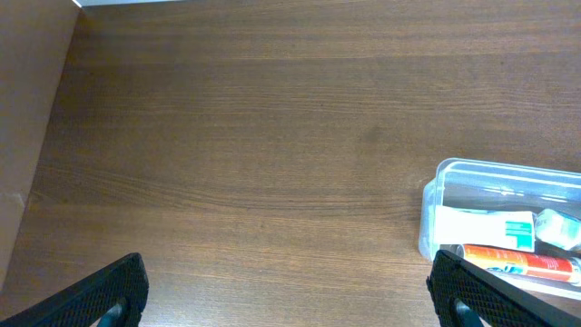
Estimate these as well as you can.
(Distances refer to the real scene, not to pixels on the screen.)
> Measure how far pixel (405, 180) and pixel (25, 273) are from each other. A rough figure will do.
approx. 65 cm
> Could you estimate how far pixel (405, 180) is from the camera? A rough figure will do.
approx. 45 cm
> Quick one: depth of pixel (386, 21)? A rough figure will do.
approx. 52 cm
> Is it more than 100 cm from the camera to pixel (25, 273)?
no
